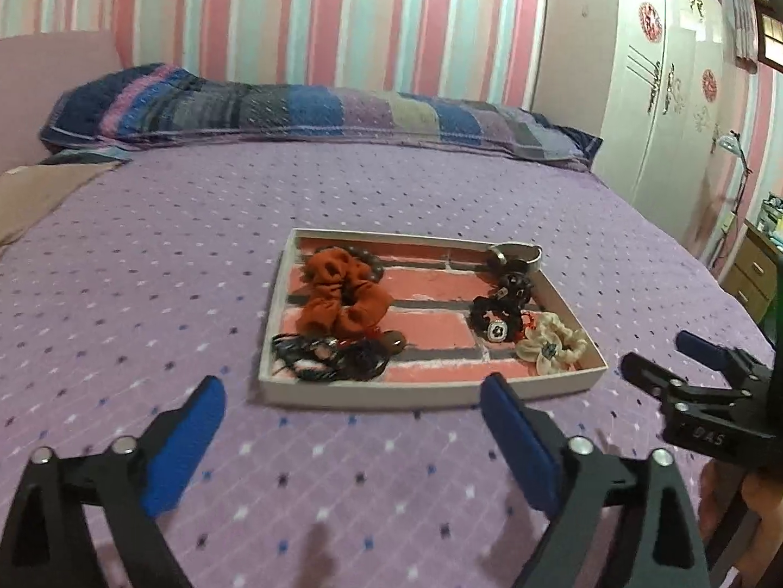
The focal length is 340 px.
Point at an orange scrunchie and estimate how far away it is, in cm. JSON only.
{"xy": [333, 270], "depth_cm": 33.5}
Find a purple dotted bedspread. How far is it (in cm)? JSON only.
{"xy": [339, 521], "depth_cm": 17.5}
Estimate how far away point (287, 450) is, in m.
0.217
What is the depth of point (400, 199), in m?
0.606
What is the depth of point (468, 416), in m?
0.252
